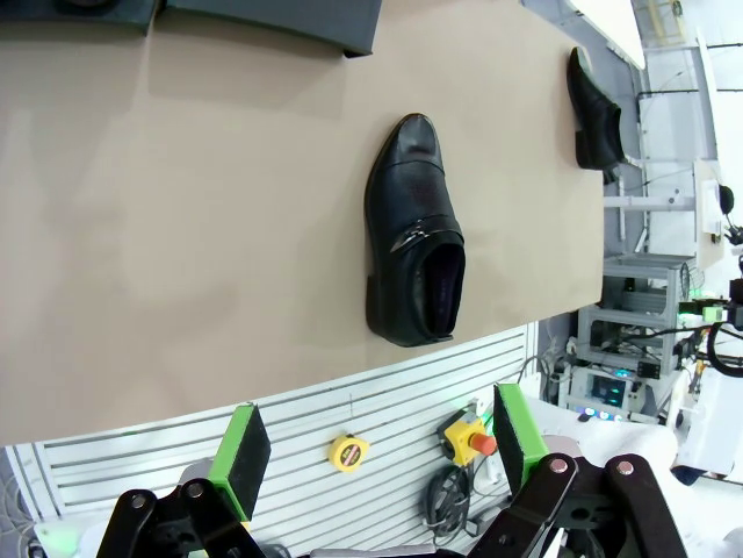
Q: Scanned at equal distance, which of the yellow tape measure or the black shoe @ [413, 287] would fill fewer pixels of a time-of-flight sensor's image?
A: the yellow tape measure
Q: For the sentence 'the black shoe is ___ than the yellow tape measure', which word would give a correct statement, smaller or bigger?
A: bigger
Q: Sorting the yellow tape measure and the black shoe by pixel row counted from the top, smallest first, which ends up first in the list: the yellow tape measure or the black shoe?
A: the black shoe
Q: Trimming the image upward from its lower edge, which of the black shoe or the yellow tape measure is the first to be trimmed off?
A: the yellow tape measure
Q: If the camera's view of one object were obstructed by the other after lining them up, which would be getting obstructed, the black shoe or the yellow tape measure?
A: the yellow tape measure
